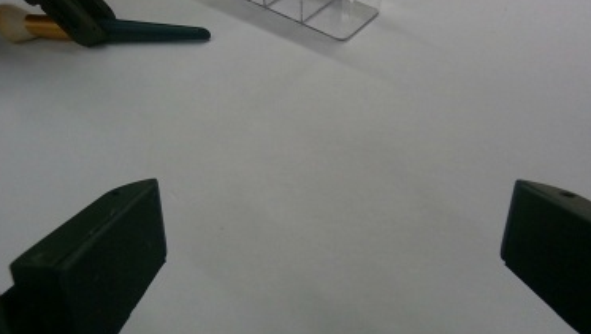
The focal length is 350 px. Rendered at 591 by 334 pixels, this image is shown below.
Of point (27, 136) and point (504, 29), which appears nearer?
point (27, 136)

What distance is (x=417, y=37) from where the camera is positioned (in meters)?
0.279

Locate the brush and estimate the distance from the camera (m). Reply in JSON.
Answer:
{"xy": [154, 32], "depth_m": 0.278}

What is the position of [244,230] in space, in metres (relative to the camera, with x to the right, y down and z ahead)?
(-0.027, 0.034, 0.185)

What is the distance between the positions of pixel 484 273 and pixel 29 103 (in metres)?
0.311

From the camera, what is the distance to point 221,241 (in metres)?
0.182

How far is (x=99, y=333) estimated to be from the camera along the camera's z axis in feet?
0.207

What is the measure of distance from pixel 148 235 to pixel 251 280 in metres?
0.097

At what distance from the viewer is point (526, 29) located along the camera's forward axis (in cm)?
28.3

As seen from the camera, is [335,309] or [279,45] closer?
[335,309]

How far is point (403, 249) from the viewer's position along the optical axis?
176 mm

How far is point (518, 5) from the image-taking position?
0.303 metres

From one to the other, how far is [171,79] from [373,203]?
0.172 meters

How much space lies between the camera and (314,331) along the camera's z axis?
0.154 m

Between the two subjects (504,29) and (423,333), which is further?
(504,29)

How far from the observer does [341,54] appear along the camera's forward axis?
10.57 inches

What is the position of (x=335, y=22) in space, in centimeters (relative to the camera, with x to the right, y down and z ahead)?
(3.1, -11.2, 27.0)

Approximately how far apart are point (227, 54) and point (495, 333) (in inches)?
9.80

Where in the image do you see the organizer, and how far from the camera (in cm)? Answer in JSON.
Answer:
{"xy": [308, 5], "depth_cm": 27.4}
